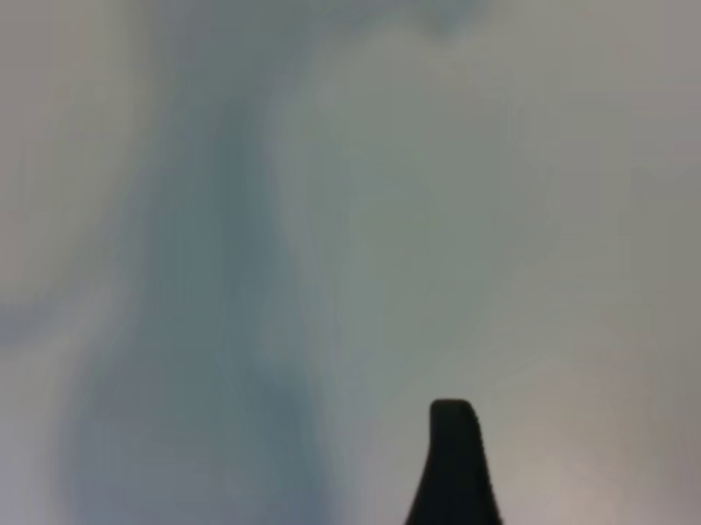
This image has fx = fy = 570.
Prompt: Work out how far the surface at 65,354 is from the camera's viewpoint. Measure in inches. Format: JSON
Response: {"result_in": 11}

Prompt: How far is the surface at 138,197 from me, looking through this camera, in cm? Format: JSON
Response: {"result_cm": 28}

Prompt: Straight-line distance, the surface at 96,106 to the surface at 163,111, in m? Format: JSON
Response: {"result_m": 0.03}

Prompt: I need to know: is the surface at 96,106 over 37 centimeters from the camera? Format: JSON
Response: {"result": false}

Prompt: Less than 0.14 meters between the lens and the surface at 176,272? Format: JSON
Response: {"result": false}

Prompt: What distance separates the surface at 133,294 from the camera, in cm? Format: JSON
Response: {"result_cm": 28}

